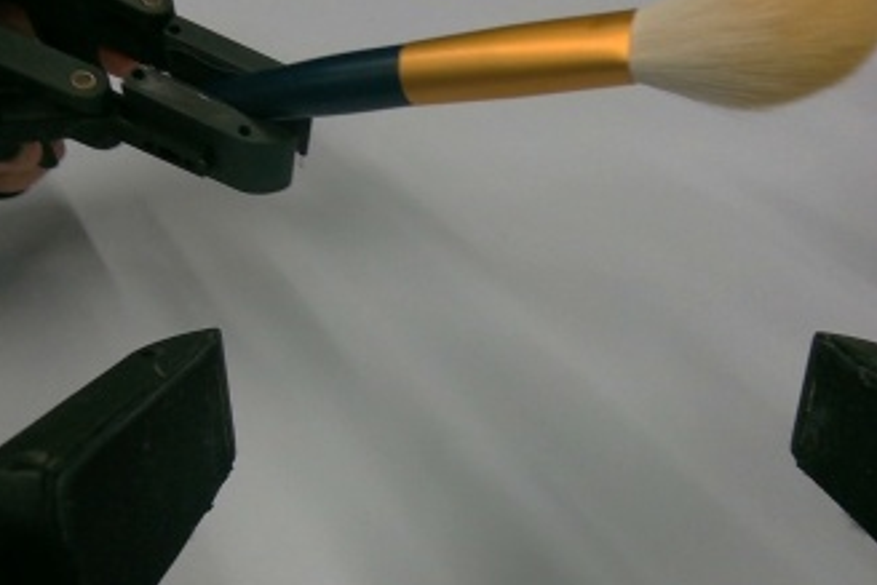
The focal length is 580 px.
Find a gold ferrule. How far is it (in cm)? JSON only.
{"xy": [560, 54], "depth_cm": 10.6}
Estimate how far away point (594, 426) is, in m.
0.161
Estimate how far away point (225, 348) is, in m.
0.197
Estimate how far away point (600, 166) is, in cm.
21.7
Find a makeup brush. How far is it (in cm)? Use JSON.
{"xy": [744, 52], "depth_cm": 9.3}
